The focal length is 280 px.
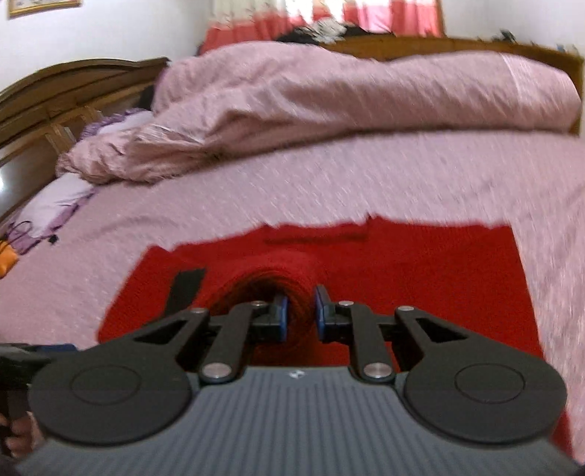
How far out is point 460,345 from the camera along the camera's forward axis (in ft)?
0.195

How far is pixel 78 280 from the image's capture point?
1.159 ft

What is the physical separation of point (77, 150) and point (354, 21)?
2429 mm

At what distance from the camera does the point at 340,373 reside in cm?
5.7

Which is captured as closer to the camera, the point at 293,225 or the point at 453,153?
the point at 293,225

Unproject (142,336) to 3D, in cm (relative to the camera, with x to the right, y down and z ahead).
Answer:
(-4.4, 2.9, 6.9)

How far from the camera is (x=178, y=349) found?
63 millimetres

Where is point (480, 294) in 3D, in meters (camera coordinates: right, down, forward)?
(0.152, 0.048, 0.183)

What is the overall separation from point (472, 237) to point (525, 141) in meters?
0.450

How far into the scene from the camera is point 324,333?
0.094 meters

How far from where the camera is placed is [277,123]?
0.576 meters

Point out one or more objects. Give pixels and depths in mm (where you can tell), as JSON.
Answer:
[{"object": "wooden headboard", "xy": [64, 93]}, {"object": "cardigan", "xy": [423, 263], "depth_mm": 231}, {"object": "cuff", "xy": [130, 305], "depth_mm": 254}]

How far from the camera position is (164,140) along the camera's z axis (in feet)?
2.048

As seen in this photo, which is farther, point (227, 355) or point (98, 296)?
point (98, 296)

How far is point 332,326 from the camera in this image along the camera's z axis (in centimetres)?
9.2

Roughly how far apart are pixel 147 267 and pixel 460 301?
0.323 metres

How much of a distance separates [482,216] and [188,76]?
122.6 cm

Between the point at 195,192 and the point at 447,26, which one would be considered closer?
the point at 195,192
